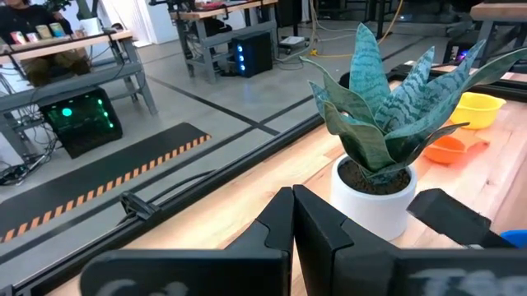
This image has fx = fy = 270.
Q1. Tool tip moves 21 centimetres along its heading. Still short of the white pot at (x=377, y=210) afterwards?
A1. no

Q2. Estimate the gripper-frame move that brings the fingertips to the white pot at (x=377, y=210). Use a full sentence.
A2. Move the gripper 11.2 centimetres to the right, 10.7 centimetres down and 15.7 centimetres forward.

